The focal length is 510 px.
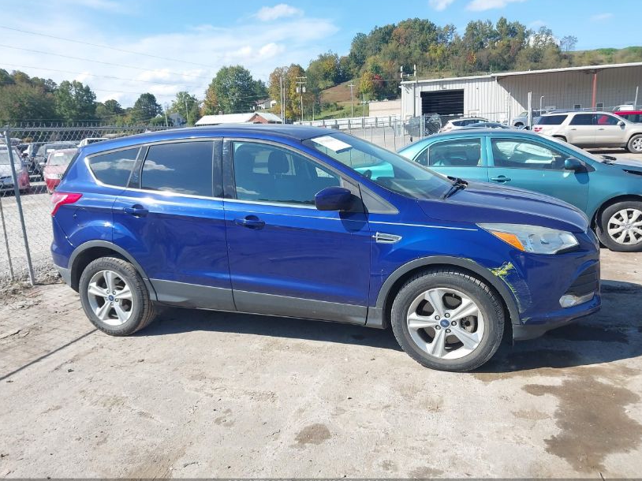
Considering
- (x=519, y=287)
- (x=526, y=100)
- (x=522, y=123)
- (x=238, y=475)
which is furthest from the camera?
(x=526, y=100)

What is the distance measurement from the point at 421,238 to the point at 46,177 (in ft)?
38.1

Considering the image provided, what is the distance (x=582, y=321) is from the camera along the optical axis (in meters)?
4.57

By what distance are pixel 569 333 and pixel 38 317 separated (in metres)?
5.23

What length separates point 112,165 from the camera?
4790 millimetres

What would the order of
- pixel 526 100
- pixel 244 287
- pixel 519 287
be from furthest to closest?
1. pixel 526 100
2. pixel 244 287
3. pixel 519 287

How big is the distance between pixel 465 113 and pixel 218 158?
45.8 metres

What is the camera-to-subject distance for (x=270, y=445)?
3050 mm

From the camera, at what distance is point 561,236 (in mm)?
3708

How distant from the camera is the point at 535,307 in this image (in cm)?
359

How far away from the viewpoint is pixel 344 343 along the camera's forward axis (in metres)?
4.39

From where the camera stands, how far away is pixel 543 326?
3628mm

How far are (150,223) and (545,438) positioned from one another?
3.43 metres

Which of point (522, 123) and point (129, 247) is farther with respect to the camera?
point (522, 123)

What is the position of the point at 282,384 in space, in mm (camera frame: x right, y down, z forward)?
(-282, 1060, 3754)

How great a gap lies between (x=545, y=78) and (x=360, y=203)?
4820 cm

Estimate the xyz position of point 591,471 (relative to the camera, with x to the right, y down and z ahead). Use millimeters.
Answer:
(1424, 1216, 2697)

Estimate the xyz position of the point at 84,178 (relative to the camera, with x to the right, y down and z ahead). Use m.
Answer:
(-2.25, -0.59, 4.85)

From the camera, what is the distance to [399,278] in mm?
3798

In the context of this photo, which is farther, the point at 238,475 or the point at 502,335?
the point at 502,335

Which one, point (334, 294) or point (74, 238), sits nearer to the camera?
point (334, 294)

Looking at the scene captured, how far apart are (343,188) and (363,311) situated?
95 cm

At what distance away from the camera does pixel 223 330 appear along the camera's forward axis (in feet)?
15.8
